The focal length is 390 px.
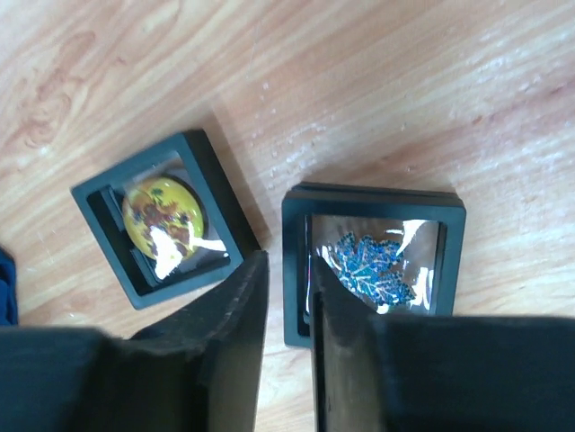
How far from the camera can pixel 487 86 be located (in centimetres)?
13.8

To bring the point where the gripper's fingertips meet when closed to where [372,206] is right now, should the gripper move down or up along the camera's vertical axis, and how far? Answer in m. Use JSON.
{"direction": "up", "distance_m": 0.021}

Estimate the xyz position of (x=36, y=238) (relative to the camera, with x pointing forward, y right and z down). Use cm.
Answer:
(24.9, -15.9, 1.4)

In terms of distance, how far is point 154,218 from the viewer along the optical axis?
0.192m

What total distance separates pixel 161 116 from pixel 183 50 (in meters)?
0.033

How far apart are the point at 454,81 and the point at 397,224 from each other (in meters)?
0.058

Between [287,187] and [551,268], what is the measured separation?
0.115 m

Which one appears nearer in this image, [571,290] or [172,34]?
[571,290]

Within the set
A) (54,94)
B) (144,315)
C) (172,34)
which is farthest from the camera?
(144,315)

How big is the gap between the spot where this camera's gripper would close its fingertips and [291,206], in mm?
21

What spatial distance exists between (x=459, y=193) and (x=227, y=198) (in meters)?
0.102

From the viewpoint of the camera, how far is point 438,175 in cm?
15.4

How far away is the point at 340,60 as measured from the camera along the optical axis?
0.503ft

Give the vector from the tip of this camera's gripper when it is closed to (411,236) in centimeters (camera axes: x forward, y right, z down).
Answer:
(0.5, 5.1, -0.9)

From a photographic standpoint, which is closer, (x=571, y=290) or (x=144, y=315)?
(x=571, y=290)

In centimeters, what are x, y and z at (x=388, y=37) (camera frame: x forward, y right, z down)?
(14.5, 3.9, -6.8)

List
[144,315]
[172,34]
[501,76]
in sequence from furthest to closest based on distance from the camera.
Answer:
[144,315] > [172,34] > [501,76]

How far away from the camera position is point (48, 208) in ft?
0.777

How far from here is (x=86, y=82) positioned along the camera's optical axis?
0.199 m

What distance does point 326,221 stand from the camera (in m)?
0.166

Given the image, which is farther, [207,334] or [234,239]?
[234,239]

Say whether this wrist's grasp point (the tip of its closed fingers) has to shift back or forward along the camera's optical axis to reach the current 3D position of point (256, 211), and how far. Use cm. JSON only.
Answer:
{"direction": "forward", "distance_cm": 3.9}

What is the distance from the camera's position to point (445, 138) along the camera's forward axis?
149 millimetres

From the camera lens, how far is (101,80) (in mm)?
195

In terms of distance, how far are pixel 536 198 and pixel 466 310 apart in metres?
0.057

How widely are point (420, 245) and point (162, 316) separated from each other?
0.351ft

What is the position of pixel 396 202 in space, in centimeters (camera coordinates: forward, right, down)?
(14.4, 4.1, -0.5)
